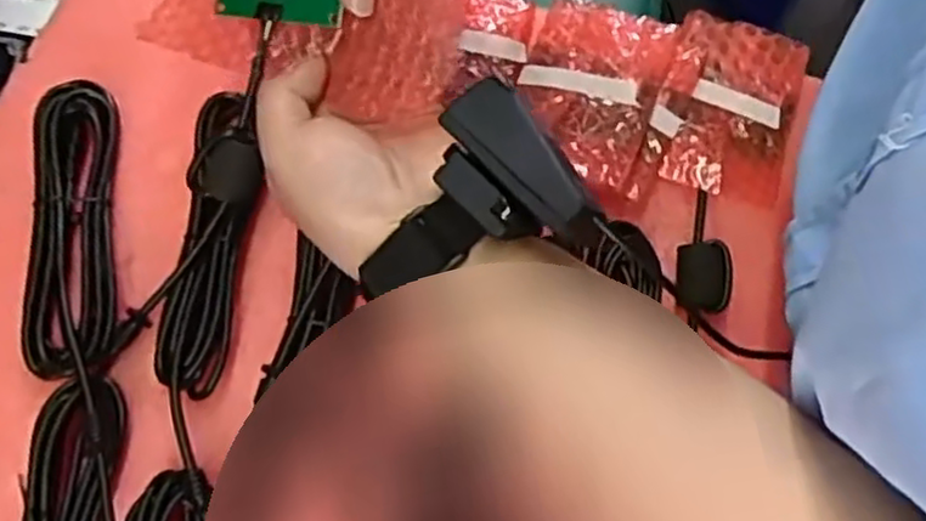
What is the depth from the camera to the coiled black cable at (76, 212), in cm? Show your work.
Edges: (72, 80), (68, 375)
Physical size across the view ≈ 14.4 cm
Size in the image = √((72 − 68)² + (375 − 80)²) = 295 px
Focal length ≈ 820 px
Distance from the camera = focal length × physical size ÷ size in the image = 820 × 14.4 ÷ 295 = 40.0 cm
